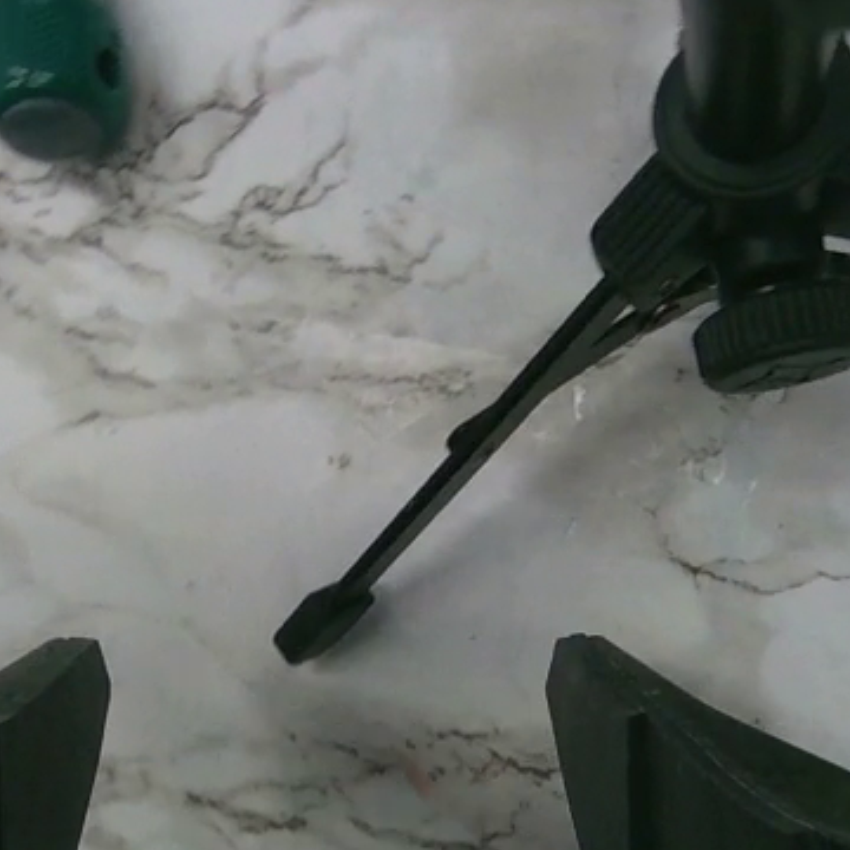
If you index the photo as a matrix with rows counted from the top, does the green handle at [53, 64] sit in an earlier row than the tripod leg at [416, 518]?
yes
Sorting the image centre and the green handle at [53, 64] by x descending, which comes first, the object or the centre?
the centre
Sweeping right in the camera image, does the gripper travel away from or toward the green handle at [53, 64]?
away from
